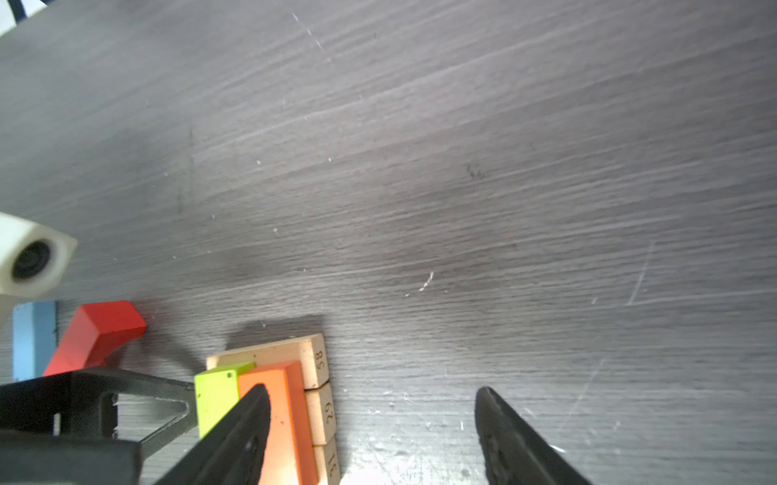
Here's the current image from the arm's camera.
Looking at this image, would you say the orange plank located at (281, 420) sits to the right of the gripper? no
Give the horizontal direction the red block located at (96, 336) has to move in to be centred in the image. right
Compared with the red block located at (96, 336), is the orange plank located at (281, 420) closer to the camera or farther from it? closer
